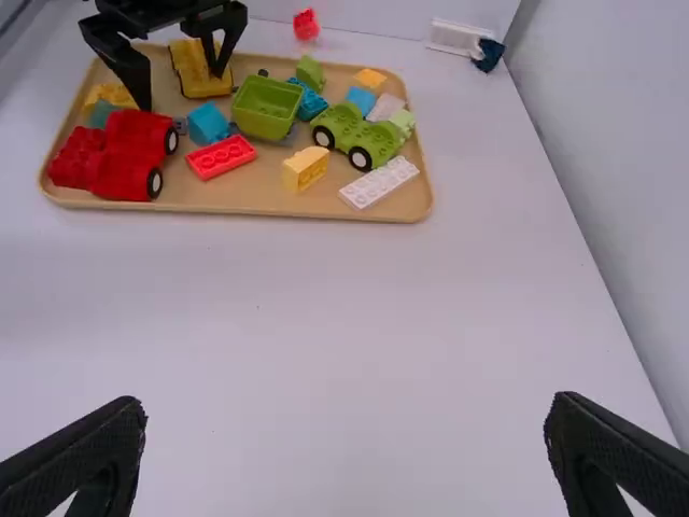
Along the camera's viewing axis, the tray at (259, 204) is 416 millimeters out.
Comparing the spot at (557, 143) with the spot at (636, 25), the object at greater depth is the spot at (557, 143).
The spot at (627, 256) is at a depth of 441 millimeters.
